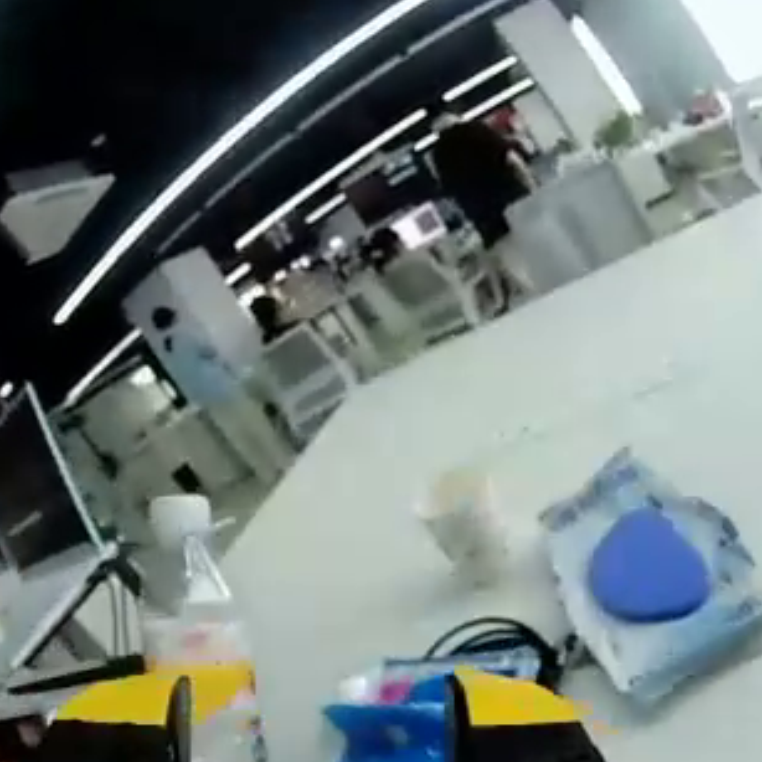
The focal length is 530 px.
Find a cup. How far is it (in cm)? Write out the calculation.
Location: (460, 517)
Edge pixels: (432, 537), (499, 518)
Size in pixels = √((499 − 432)² + (537 − 518)²) = 70 px
Physical size ≈ 5.4 cm
Distance from the camera = focal length × physical size / size in pixels = 530 × 5.4 / 70 = 40.9 cm
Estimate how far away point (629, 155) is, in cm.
269.9
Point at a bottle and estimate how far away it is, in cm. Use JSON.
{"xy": [202, 641], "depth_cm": 23.0}
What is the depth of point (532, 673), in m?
0.25
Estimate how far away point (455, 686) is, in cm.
9.8
